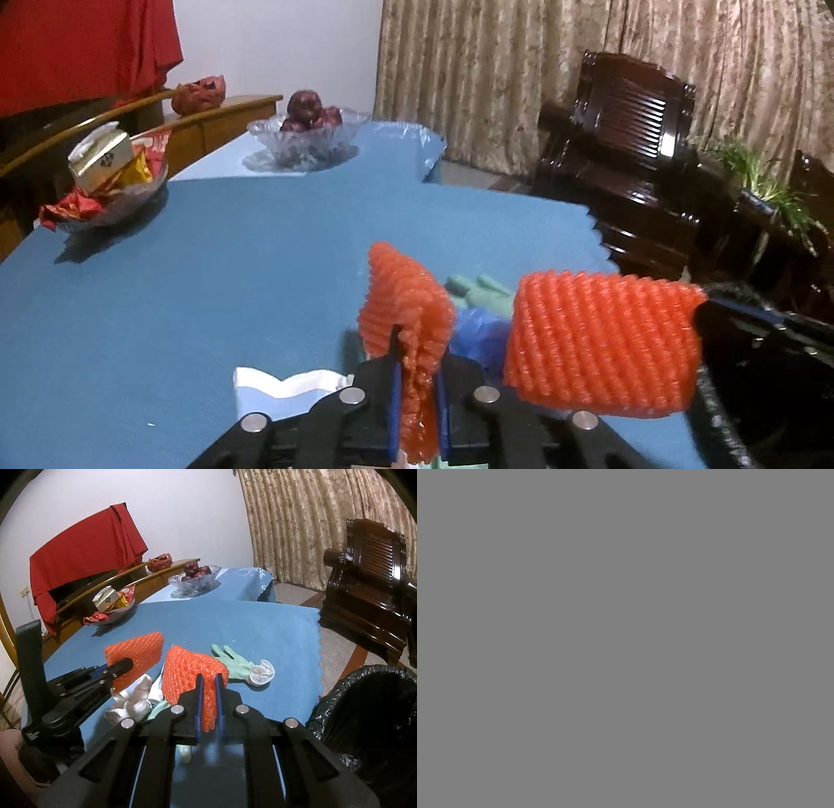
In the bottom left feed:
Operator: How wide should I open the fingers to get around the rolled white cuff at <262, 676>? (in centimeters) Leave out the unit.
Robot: 5
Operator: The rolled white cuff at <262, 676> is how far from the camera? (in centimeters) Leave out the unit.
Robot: 24
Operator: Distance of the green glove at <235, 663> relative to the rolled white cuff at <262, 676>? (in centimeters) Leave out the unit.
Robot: 5
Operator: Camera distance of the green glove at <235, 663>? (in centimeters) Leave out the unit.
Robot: 27
